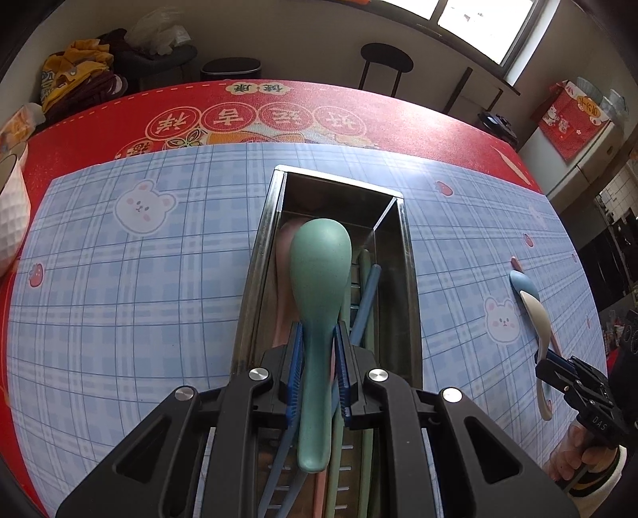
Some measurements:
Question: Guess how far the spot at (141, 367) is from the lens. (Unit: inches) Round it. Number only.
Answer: 5

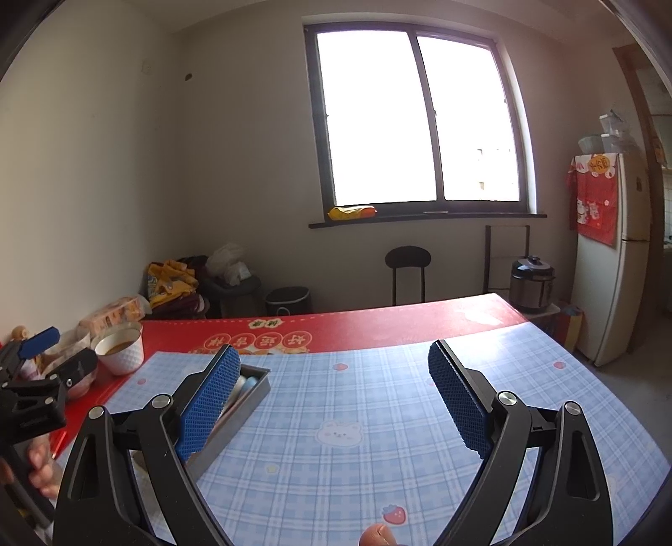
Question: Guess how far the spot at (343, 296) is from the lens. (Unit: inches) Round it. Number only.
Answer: 57

